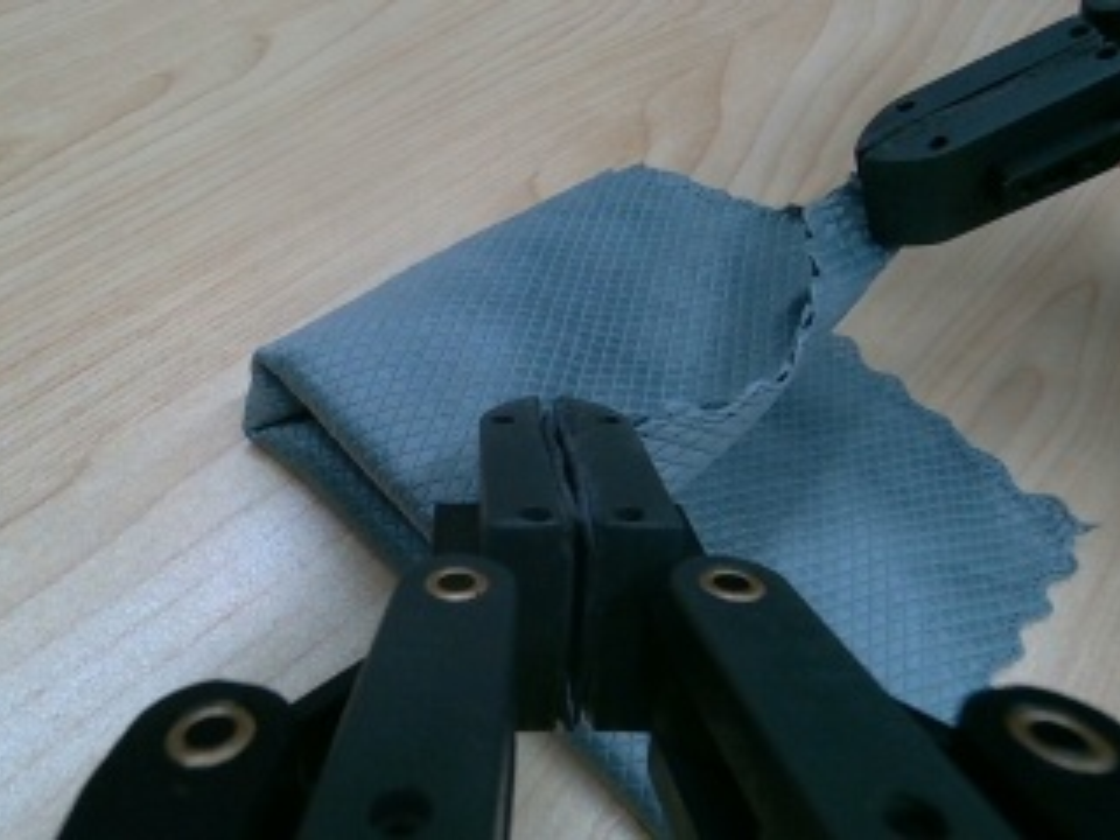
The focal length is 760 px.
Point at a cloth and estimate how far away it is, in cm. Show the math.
Pixel: (649, 299)
Edge pixels: (351, 301), (1012, 483)
Apparent size = √((1012 - 351)² + (483 - 301)²) = 686 px
True size ≈ 15.4 cm
Depth = focal length · true size / apparent size = 760 · 15.4 / 686 = 17.1 cm
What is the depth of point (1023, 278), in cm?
21.5
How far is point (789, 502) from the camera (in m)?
0.161
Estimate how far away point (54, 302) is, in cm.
16.7
